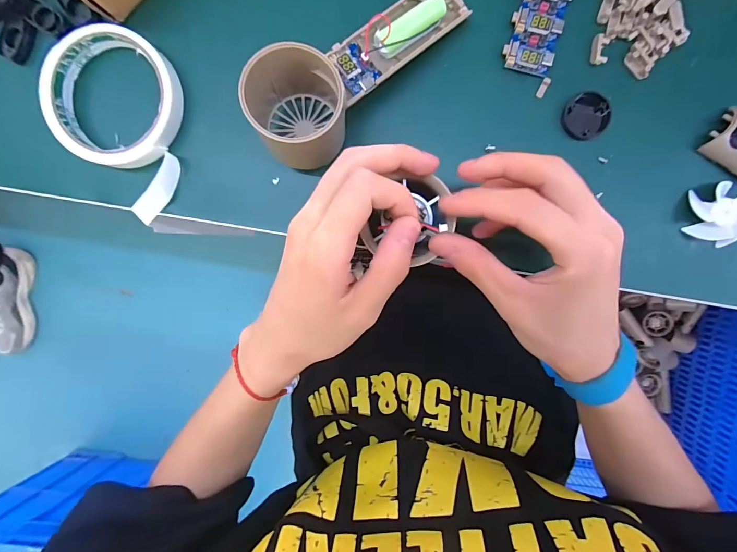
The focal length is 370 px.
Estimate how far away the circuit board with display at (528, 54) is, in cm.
24.8
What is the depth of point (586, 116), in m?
0.252
